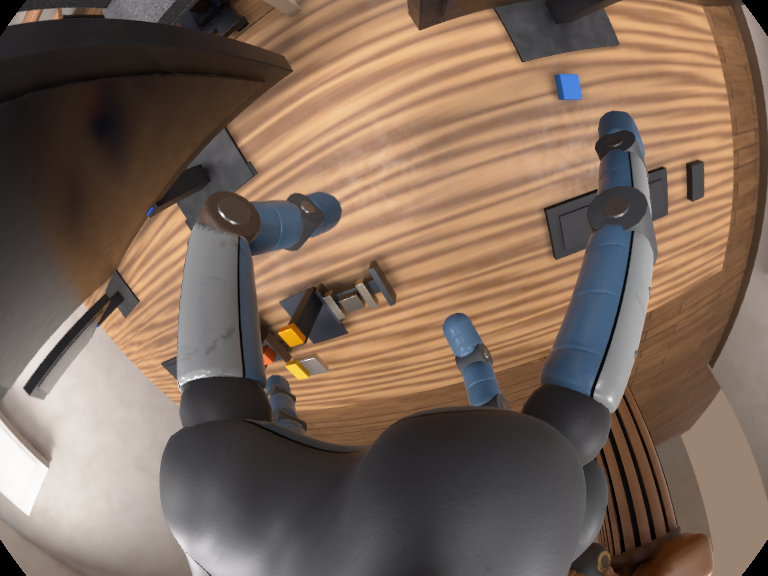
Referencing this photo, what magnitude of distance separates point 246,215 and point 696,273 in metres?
1.357

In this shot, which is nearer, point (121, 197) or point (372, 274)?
point (121, 197)

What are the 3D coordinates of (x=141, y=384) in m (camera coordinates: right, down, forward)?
(-3.343, 1.330, 2.610)

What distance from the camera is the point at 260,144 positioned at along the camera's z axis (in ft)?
1.853

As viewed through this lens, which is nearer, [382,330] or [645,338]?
[382,330]

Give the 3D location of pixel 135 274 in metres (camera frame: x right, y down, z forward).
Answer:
(-1.087, -0.059, 0.865)

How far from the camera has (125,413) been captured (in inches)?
87.13

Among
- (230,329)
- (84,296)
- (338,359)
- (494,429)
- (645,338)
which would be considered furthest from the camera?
(645,338)

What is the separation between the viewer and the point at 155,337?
3.622 feet

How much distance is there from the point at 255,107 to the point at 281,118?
0.259 ft

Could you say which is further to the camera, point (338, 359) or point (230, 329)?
point (338, 359)

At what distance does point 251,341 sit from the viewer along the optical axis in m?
0.061

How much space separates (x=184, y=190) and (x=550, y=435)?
0.749 meters

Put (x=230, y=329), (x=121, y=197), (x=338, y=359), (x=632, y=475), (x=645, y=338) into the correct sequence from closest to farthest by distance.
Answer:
1. (x=230, y=329)
2. (x=121, y=197)
3. (x=632, y=475)
4. (x=338, y=359)
5. (x=645, y=338)

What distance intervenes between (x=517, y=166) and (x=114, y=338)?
2.373 meters

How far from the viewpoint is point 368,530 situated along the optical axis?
2.3 cm

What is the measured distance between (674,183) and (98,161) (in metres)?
1.196

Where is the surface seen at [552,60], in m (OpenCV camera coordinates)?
(0.368, -0.498, 0.378)

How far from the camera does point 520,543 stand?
0.018 metres

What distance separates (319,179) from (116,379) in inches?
158.64

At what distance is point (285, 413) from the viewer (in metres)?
0.158

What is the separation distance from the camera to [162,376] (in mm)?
1362

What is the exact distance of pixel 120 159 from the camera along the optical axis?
0.602 ft
